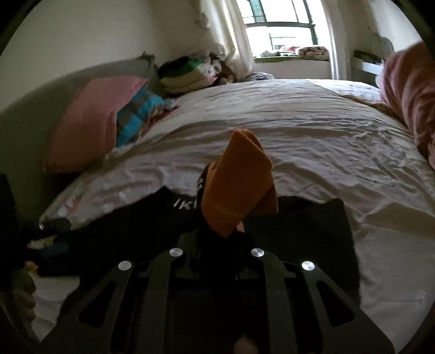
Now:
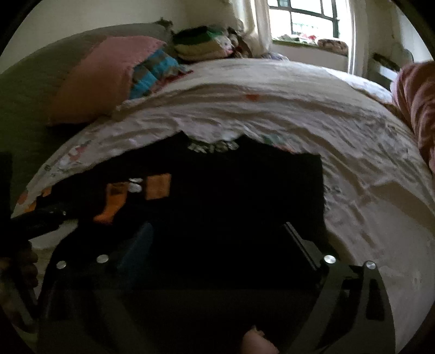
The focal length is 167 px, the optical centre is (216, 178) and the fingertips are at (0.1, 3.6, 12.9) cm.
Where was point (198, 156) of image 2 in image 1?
[183, 214]
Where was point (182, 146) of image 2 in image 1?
[166, 205]
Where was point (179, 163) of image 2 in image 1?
[166, 225]
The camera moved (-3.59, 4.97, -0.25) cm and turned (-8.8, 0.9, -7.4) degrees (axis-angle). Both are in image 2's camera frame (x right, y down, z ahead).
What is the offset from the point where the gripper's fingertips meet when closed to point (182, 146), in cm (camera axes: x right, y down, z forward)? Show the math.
Match in image 1: (166, 205)
Lens distortion: small
Without the rotation = (166, 205) rotated by (8.8, -0.9, 7.4) degrees = (162, 172)
Shift in y = 172 − 146 = 26 px
Pixels from centre = 172 − 178 = -6 px
Depth = (focal length × move down − pixels from centre × move ahead) / shift = (167 × 4.97 − (-6) × (-0.25)) / 26 = (829.99 − 1.5) / 26 = 828.49 / 26 = 31.9 cm
Right of the camera ≈ -6.6 cm
Down from the camera ≈ -6.2 cm
From the fingertips = (right, down, depth) − fingertips = (-6.6, -6.2, 31.9) − (0.1, 3.6, 12.9) = (-6.7, -9.8, 19.0) cm
Would closing now pinch that exact spot? no
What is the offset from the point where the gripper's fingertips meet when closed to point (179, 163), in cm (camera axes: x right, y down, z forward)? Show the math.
Match in image 1: (166, 225)
Lens distortion: too large to triangulate
Estimated depth ≈ 28.4 cm
Right of the camera = (x − centre x) × depth / focal length = (179 − 216) × 28.4 / 167 = -6.3 cm
Down from the camera = (y − centre y) × depth / focal length = (163 − 178) × 28.4 / 167 = -2.6 cm
From the fingertips = (right, down, depth) − fingertips = (-6.3, -2.6, 28.4) − (0.1, 3.6, 12.9) = (-6.4, -6.2, 15.5) cm
Would closing now pinch that exact spot? no
